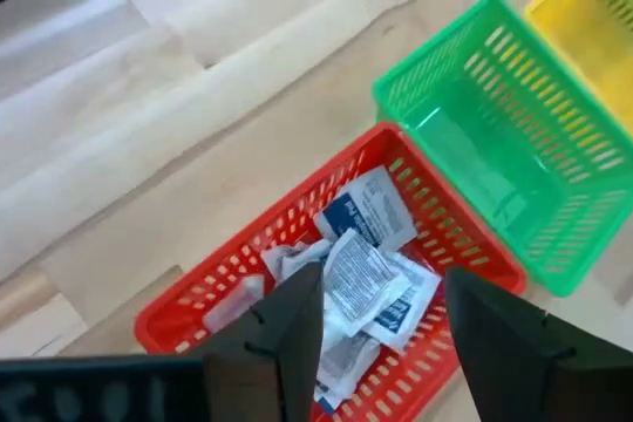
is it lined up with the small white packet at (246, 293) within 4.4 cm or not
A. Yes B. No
B. No
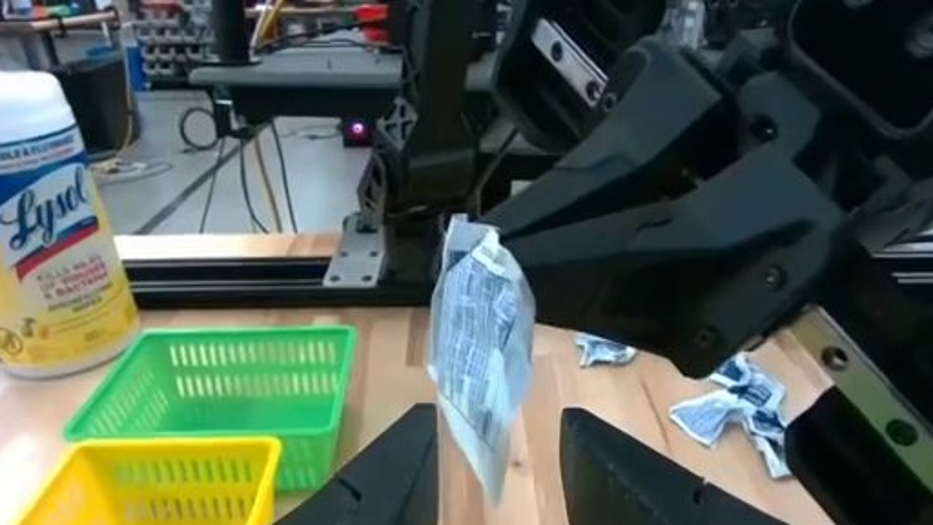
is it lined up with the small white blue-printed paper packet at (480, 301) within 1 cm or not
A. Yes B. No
B. No
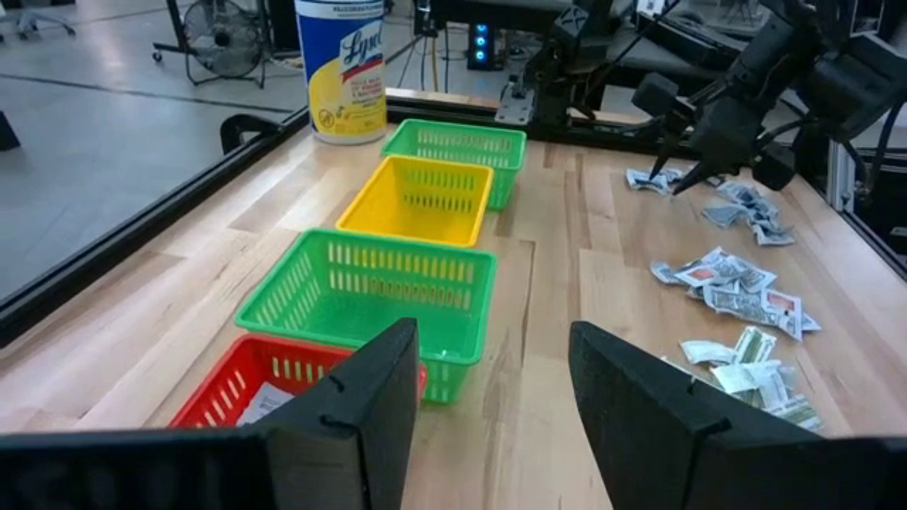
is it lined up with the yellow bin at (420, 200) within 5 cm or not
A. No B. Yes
A. No
